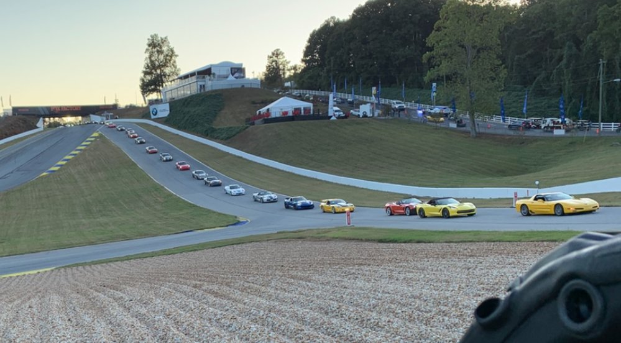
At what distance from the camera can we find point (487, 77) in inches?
2808

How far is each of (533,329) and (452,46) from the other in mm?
73845

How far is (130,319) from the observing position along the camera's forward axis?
37.3 feet

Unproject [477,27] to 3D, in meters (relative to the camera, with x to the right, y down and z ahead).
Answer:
(21.01, -18.16, 69.75)

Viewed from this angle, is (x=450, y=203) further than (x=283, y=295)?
Yes

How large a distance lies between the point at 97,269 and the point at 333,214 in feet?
62.0

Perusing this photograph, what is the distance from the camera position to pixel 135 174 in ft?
219

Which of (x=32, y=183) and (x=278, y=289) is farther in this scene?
(x=32, y=183)

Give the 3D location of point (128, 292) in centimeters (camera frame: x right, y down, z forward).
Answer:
(-471, 316, 1441)

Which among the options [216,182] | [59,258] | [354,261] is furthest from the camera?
[216,182]

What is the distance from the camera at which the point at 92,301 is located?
13844 millimetres

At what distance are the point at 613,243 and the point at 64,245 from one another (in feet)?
119

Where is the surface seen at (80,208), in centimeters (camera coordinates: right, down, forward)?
(-2092, 336, 5050)

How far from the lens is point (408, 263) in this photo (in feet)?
45.9

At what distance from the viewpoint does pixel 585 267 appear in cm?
208

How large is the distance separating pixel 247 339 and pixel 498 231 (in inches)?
537

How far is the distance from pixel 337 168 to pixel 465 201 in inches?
962

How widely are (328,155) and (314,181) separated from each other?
11.7m

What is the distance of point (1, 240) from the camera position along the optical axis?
37.2 m

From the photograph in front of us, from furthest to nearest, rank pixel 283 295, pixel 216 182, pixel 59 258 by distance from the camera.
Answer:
pixel 216 182, pixel 59 258, pixel 283 295

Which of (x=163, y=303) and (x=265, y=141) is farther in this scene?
(x=265, y=141)

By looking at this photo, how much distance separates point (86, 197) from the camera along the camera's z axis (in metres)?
55.7

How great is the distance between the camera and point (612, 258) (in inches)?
79.7
